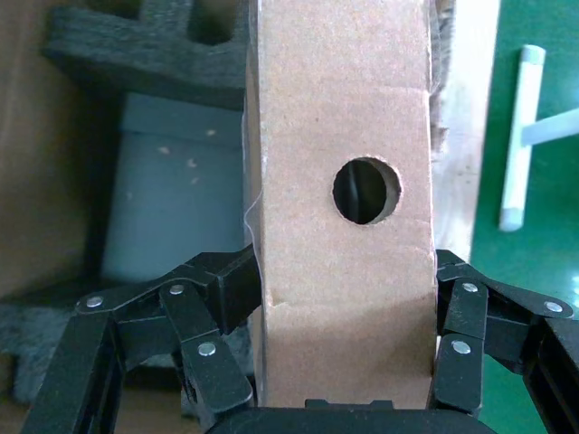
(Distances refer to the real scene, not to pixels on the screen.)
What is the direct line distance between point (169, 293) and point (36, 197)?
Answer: 33.6 cm.
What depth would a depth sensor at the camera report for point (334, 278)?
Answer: 11.0 cm.
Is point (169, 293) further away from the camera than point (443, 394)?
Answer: Yes.
